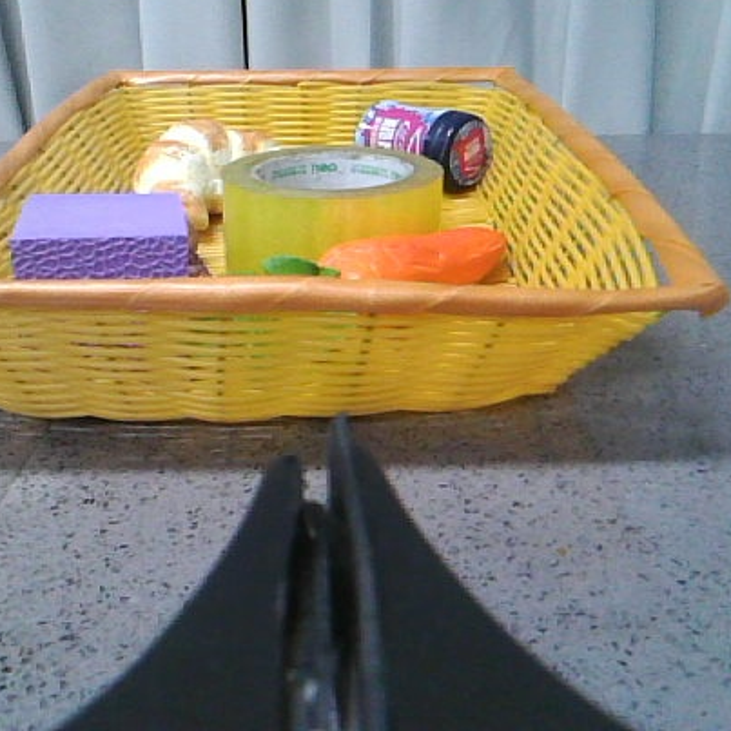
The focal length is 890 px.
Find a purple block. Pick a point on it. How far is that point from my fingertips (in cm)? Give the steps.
Where the fingertips would meet: at (329, 519), depth ≈ 11.7 cm
Purple block: at (104, 236), depth ≈ 31.0 cm
Ahead = object depth − fingertip depth = 31.0 − 11.7 = 19.3 cm
Right of the fingertips ≈ -7.3 cm
Down from the fingertips ≈ -4.5 cm
Straight-line distance = √(ahead² + right² + down²) = √(19.3² + (-7.3)² + (-4.5)²) = 21.1 cm
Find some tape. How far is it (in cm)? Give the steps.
Pixel: (331, 207)
Edges: (224, 222), (441, 170)
Apparent span = √((441 − 224)² + (222 − 170)²) = 223 px
Actual span ≈ 10.9 cm
Distance from the camera = focal length × actual span ÷ apparent span = 890 × 10.9 ÷ 223 = 43.5 cm
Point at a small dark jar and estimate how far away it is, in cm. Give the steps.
Pixel: (430, 136)
Edges: (371, 105), (488, 167)
Apparent span = √((488 − 371)² + (167 − 105)²) = 132 px
Actual span ≈ 8.7 cm
Distance from the camera = focal length × actual span ÷ apparent span = 890 × 8.7 ÷ 132 = 58.7 cm
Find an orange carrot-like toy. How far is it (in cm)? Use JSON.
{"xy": [430, 253], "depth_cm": 38.4}
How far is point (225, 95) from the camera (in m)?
0.61
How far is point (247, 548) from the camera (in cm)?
8.8
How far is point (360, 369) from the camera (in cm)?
29.2
